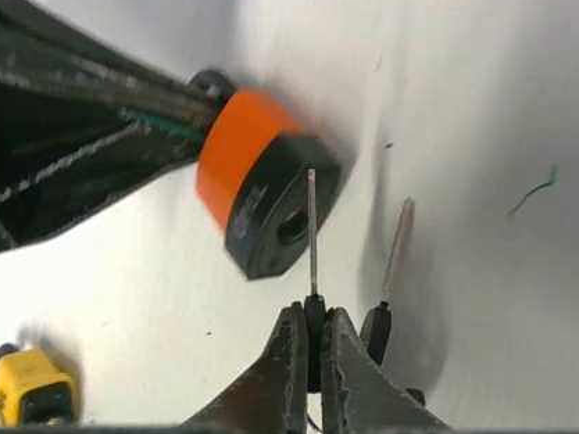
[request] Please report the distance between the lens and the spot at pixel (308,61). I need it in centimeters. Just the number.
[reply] 19.0
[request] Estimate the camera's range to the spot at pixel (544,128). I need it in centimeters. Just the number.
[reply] 14.2
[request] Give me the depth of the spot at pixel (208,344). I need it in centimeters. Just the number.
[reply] 22.7
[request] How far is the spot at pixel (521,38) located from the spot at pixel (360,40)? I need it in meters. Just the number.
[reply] 0.048
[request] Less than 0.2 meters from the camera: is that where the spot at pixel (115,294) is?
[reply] No.
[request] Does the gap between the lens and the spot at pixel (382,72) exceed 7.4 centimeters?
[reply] Yes.
